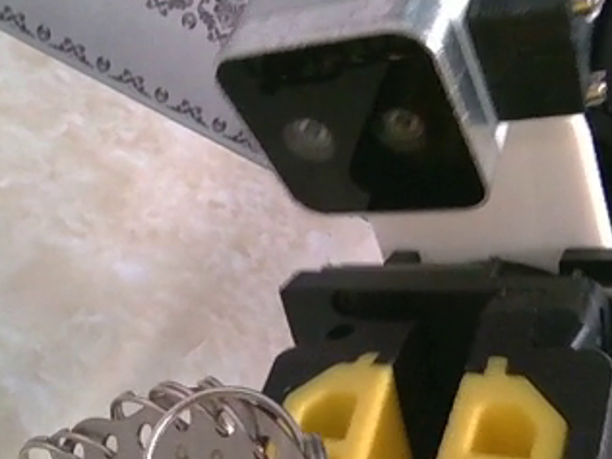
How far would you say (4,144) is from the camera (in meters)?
0.525

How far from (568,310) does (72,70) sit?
56.5 cm

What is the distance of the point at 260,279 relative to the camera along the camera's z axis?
52.7 centimetres

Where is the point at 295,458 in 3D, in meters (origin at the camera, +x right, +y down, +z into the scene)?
(-0.001, 0.032, 0.105)

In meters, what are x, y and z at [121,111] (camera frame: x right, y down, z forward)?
(-0.144, -0.092, 0.614)

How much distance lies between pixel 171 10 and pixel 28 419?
1.390 feet

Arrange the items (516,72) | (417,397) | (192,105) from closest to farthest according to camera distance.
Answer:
(516,72) < (417,397) < (192,105)

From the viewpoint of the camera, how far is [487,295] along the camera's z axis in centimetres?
14.7

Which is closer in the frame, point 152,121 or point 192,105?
point 152,121

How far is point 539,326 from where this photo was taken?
133mm

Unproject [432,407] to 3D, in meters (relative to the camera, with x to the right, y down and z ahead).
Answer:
(0.027, 0.038, 0.158)

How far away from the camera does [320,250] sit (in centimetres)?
58.3

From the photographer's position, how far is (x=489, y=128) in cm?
13.0

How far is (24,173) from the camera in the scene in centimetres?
51.1

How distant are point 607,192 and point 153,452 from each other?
0.472 feet

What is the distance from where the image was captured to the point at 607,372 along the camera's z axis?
12.1 cm

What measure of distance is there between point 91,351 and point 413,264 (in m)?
0.295

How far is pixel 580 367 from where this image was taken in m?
0.124

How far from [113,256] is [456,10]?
39.8cm

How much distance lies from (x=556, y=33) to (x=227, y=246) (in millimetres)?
435

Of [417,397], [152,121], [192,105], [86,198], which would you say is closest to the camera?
[417,397]

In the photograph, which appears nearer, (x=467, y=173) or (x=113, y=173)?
(x=467, y=173)

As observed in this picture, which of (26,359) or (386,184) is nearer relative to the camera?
(386,184)
